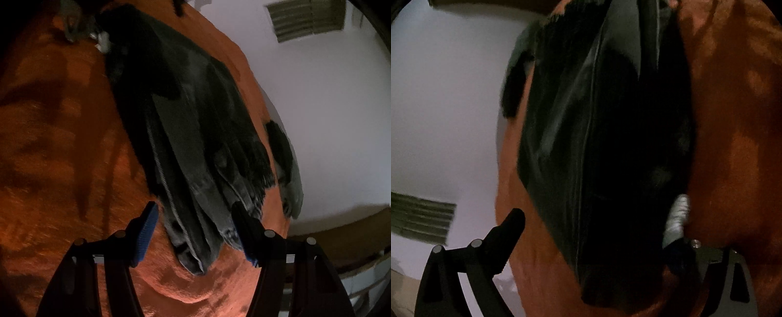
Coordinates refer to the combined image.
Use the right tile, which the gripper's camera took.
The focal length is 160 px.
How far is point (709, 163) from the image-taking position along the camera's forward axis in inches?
3.86

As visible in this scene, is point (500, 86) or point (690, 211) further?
point (500, 86)

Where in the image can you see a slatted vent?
(417, 217)

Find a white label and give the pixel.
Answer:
(678, 217)

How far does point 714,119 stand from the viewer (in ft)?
0.309

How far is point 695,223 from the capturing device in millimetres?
101

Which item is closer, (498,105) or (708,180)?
(708,180)

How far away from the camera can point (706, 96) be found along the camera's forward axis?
9.9cm

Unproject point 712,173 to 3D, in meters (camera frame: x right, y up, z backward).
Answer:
(0.096, -0.011, -0.095)

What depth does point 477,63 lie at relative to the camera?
820 millimetres

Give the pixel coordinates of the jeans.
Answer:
(608, 149)

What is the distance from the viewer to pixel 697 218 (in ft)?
0.327

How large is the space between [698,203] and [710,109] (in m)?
0.077

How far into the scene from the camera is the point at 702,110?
0.338 feet

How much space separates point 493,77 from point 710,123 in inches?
48.95

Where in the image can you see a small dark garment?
(514,89)

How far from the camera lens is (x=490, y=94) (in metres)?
0.919

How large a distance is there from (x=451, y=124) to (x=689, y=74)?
128.3 centimetres

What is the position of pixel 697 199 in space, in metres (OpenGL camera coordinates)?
(0.089, -0.032, -0.104)

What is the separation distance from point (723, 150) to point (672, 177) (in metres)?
0.049
